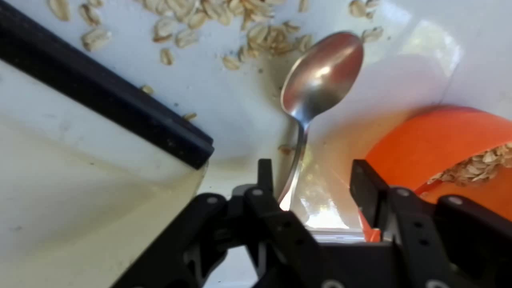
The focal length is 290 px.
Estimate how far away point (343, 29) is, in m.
0.134
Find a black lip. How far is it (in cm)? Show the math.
Location: (107, 92)
Edge pixels: (86, 106), (110, 70)
Apparent span = sqrt((110 - 86)**2 + (106 - 70)**2) = 43 px
Real span ~ 1.8 cm
Depth = focal length * real span / apparent span = 290 * 1.8 / 43 = 12.1 cm
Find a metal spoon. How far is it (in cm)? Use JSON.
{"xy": [322, 75], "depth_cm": 14.0}
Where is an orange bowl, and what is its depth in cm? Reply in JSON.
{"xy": [440, 144], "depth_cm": 14.7}
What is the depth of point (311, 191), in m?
0.206
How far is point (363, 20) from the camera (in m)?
0.133
